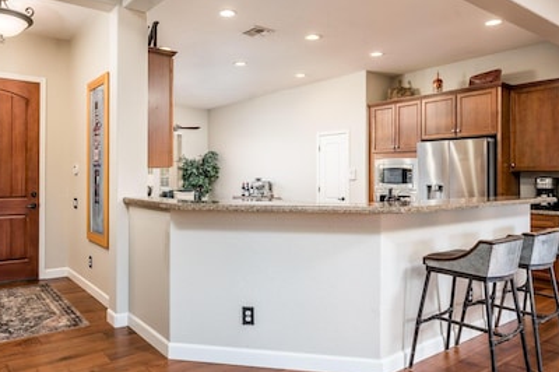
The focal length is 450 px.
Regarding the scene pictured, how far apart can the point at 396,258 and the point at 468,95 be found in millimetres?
3613

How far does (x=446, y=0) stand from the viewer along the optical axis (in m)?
4.13

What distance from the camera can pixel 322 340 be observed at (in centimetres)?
271

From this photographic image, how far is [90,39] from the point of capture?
14.0 ft

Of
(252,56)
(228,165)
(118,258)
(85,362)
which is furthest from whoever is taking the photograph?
(228,165)

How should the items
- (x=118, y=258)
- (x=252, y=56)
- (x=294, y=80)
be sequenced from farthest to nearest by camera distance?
(x=294, y=80), (x=252, y=56), (x=118, y=258)

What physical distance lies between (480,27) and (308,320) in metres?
3.75

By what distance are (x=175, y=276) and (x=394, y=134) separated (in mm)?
4351

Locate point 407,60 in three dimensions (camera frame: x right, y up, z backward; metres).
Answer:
(1.62, 1.61, -6.11)

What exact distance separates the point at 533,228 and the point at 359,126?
2.51 m

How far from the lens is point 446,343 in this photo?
3.14 metres

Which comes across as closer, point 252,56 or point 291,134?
point 252,56

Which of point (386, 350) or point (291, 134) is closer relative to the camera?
point (386, 350)

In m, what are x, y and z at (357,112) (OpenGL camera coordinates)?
(1.09, 1.05, -6.70)

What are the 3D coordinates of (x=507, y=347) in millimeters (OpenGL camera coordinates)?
(1591, -1145, -3316)

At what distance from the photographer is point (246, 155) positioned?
28.1ft

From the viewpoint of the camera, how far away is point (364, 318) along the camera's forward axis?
2.68 metres

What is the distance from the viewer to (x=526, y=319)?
12.8 feet

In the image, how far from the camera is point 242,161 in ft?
28.4

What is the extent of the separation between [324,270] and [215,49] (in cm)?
358

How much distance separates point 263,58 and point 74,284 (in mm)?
3567

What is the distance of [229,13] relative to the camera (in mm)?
4217

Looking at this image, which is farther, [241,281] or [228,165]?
[228,165]
